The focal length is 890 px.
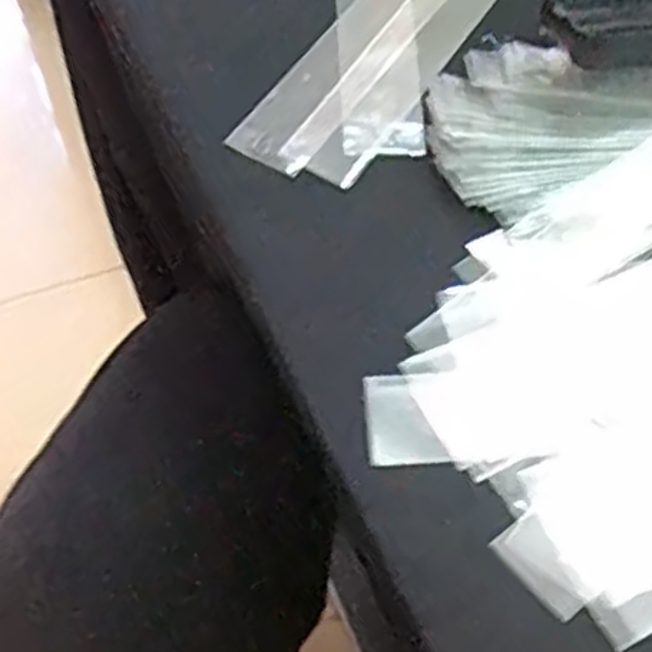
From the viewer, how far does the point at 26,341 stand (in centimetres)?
132.0

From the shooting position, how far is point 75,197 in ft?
4.536

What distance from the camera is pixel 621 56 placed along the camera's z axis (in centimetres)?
44.5

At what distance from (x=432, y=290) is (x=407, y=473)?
0.085m

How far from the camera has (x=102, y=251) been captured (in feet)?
4.235

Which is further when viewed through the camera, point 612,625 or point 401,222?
point 401,222

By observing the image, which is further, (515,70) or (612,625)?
(515,70)

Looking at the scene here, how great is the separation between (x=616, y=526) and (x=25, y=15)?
1.313 m

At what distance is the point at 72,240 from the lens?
1.378m

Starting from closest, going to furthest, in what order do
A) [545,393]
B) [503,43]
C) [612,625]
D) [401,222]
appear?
[612,625], [545,393], [401,222], [503,43]

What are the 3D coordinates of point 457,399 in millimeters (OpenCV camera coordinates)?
(55, 31, 365)

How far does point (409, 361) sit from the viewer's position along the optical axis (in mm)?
374

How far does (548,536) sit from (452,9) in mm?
284

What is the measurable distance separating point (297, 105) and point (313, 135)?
1.8 cm

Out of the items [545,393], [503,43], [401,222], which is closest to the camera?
[545,393]

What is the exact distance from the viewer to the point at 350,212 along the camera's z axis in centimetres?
42.1

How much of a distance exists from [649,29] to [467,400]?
0.218 m

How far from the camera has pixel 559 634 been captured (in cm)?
32.0

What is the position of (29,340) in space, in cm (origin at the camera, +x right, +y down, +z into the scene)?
(-42.8, 2.6, 131.7)

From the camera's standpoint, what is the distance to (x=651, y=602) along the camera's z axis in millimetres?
322

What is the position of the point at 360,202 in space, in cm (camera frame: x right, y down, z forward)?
(1.7, -5.6, 42.3)

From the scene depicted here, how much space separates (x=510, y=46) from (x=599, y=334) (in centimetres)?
16.3
